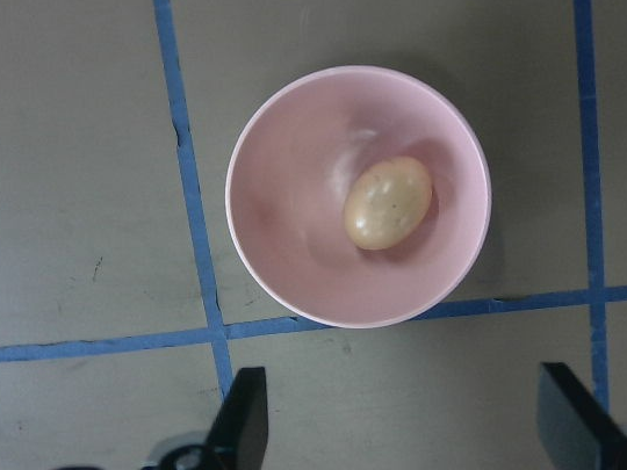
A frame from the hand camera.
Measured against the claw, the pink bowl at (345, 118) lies left.
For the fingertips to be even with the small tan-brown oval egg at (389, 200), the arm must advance 13.1 centimetres.
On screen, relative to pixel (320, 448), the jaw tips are higher.
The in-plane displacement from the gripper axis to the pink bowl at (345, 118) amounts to 1.9 centimetres left and 8.4 centimetres up.
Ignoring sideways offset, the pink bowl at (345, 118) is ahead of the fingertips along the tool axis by 14.8 centimetres.
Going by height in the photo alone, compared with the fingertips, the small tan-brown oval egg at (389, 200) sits higher.
